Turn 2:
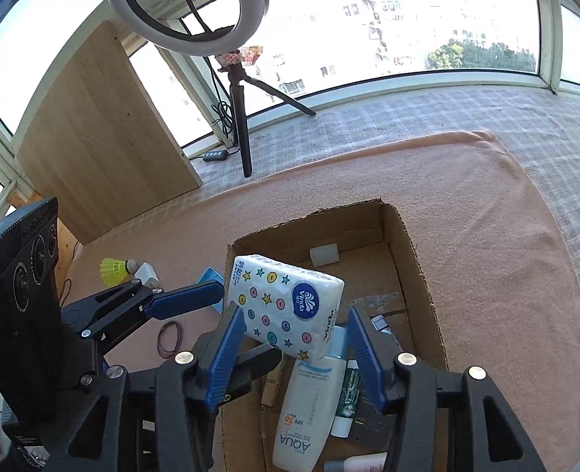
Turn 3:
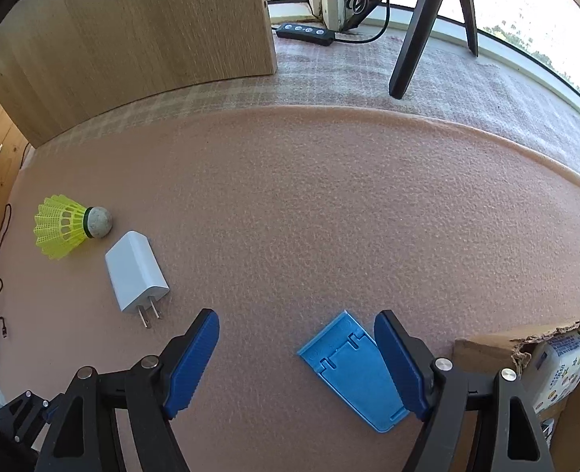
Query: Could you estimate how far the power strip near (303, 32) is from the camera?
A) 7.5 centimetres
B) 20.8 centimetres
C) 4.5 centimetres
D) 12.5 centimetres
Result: B
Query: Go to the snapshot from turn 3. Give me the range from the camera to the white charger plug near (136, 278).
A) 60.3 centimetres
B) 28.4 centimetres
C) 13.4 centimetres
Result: C
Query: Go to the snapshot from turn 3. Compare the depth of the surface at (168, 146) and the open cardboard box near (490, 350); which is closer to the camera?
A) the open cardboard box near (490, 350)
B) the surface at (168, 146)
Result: A
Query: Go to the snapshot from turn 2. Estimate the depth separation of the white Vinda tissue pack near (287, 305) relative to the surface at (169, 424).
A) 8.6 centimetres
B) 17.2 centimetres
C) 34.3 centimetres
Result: A
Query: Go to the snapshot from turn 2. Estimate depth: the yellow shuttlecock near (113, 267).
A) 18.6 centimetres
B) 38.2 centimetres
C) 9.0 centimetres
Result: B
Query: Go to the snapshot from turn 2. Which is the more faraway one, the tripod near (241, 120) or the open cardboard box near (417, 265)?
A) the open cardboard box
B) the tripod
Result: B
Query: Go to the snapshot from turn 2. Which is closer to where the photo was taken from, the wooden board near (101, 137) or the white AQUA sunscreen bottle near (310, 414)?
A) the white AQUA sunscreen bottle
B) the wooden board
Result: A
